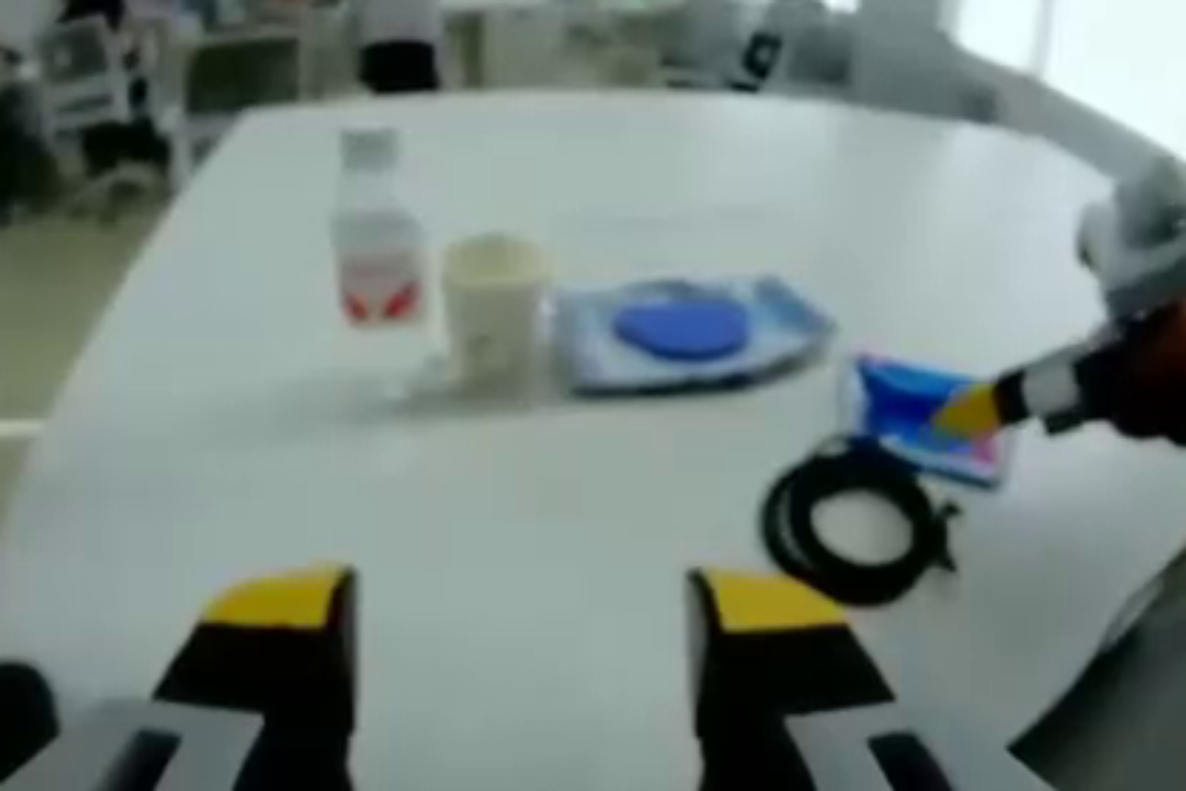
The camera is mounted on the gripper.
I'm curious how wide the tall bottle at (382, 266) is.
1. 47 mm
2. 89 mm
1
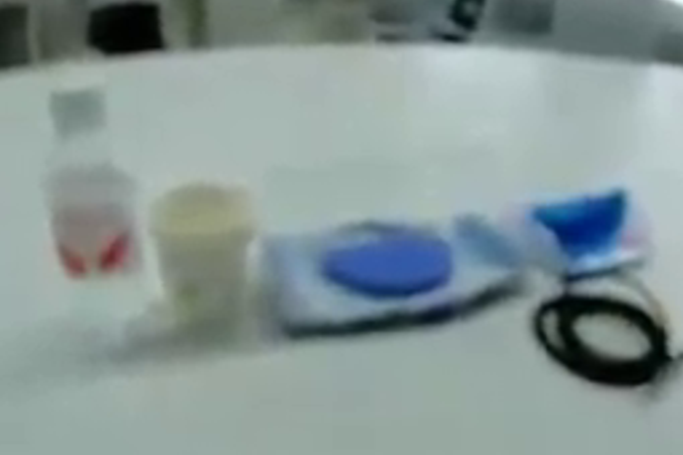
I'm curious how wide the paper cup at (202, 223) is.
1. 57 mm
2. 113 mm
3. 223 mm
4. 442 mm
1
